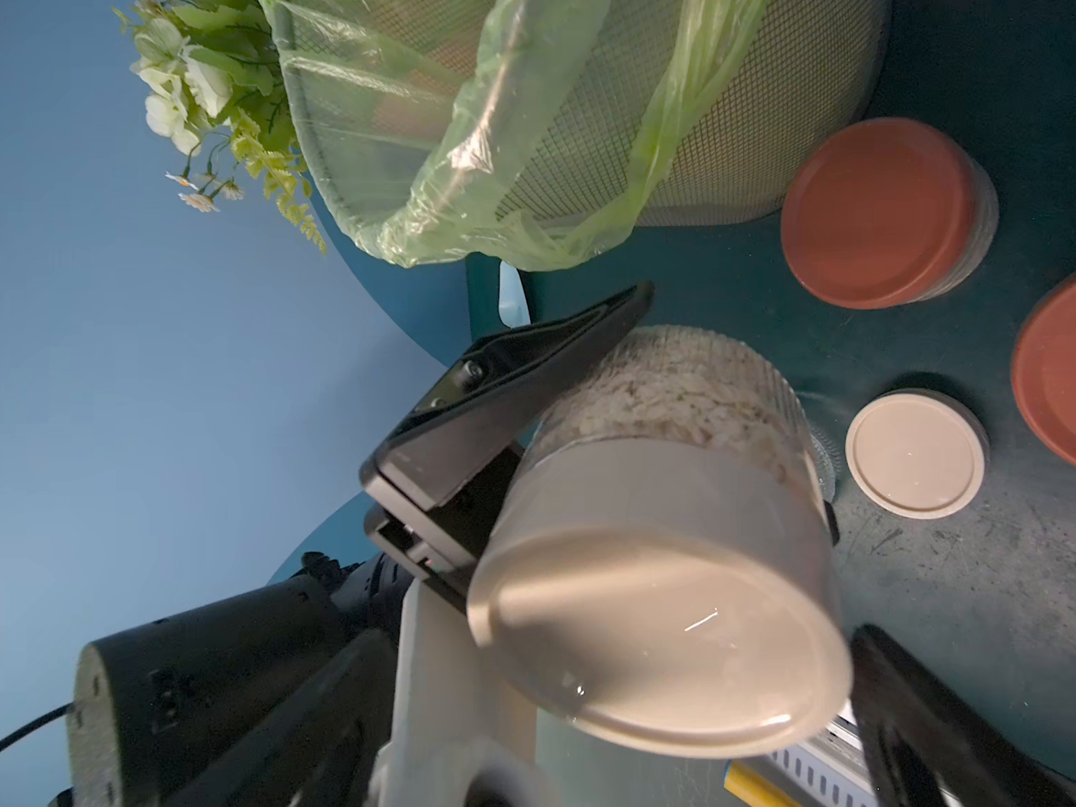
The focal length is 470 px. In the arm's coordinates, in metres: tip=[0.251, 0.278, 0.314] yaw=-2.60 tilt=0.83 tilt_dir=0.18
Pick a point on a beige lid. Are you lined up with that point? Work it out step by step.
Beige lid: at (915, 446)
Where the gripper would land if it went straight down: (635, 641)
Error right in the image: about -0.012 m, ignoring height (the point only appears right of the landing spot because of the viewpoint)
Error up in the image: about -0.024 m, ignoring height (the point only appears above the landing spot because of the viewpoint)
Image right, in the arm's axes = (cos(yaw), sin(yaw)) = (cos(-2.60), sin(-2.60)) = (-0.857, -0.516)
Image up, in the arm's axes = (-sin(yaw), cos(yaw)) = (0.516, -0.857)
Move = error right * image right + error up * image up = -0.012 * (-0.857, -0.516) + (-0.024) * (0.516, -0.857) = (-0.002, 0.027) m
New position = tip + move = (0.251, 0.278) + (-0.002, 0.027) = (0.249, 0.305) m
Distance to move = sqrt((-0.002)^2 + 0.027^2) = 0.027 m
Lined up (within 0.02 m)? 0.027 >= 0.02, so no
